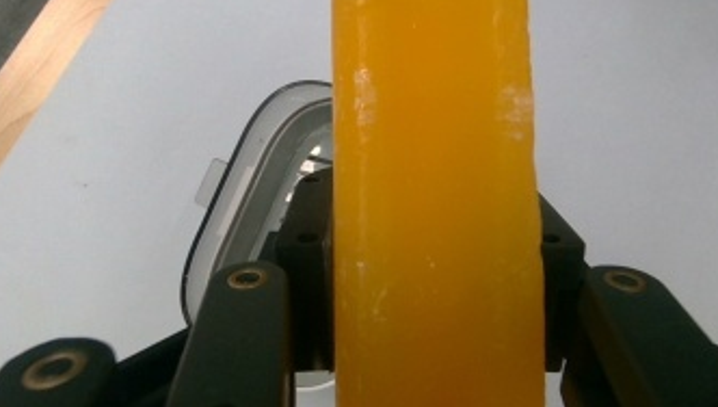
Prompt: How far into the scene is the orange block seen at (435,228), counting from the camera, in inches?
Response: 2.9 inches

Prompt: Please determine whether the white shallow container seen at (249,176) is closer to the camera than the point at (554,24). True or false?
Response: true

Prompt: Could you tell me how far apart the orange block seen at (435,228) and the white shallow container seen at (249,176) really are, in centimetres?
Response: 15.8 centimetres

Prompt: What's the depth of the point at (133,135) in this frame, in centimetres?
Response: 27.5 centimetres

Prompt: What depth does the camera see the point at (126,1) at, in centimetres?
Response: 30.1 centimetres

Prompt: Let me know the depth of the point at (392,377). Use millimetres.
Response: 72 millimetres

